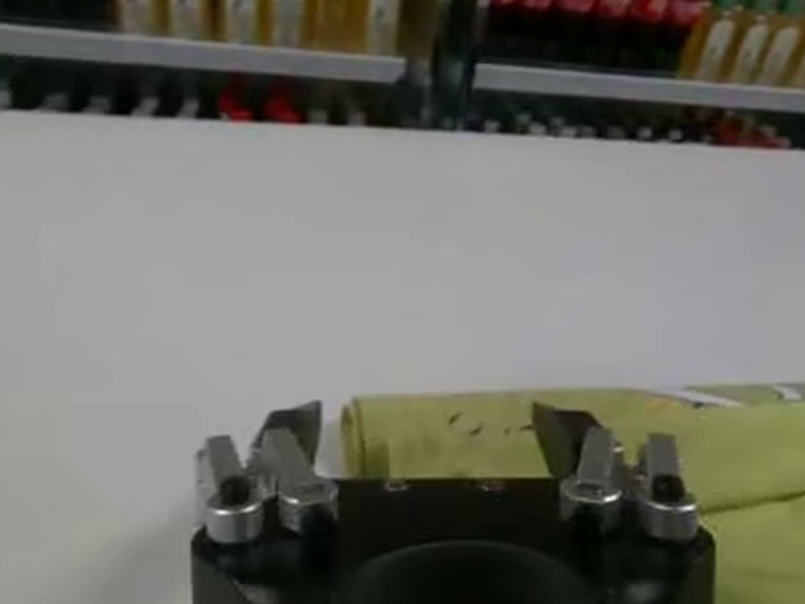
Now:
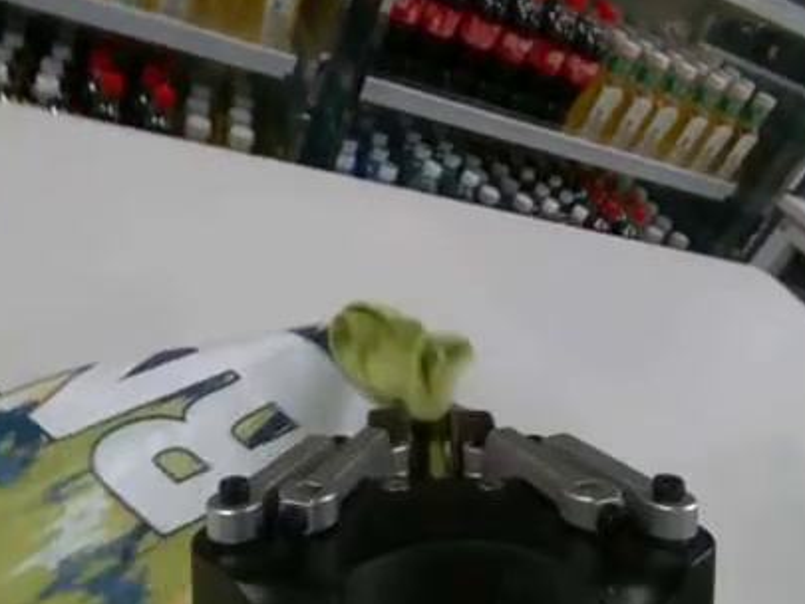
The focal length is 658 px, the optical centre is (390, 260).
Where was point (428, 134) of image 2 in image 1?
[537, 113]
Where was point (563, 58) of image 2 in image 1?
[666, 3]
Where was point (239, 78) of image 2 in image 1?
[351, 95]
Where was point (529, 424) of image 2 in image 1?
[760, 315]
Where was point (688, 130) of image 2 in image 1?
out of view
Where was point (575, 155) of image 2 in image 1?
[693, 100]
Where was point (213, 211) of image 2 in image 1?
[400, 179]
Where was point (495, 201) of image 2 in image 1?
hidden
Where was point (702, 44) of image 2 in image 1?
out of view
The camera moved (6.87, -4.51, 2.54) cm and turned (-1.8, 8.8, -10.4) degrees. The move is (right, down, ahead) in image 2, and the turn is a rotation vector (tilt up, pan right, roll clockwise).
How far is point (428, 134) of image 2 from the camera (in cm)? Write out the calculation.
Same point in image 1: (537, 113)
Lens distortion: small
Without the rotation = (537, 113) rotated by (1.8, -8.8, 10.4) degrees = (460, 115)
Disparity in x = 460 - 428 = 32 px
Pixels from centre = 460 - 390 = 70 px
Depth = (focal length · move right - pixels from centre · move ahead) / disparity = (658 · 6.87 - 70 · 2.54) / 32 = (4520.46 - 177.8) / 32 = 4342.66 / 32 = 135.7 cm
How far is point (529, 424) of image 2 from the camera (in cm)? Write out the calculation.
Same point in image 1: (760, 315)
Lens distortion: small
Without the rotation = (760, 315) rotated by (1.8, -8.8, 10.4) degrees = (624, 344)
Disparity in x = 624 - 529 = 95 px
Pixels from centre = 624 - 390 = 234 px
Depth = (focal length · move right - pixels from centre · move ahead) / disparity = (658 · 6.87 - 234 · 2.54) / 95 = (4520.46 - 594.36) / 95 = 3926.1 / 95 = 41.3 cm
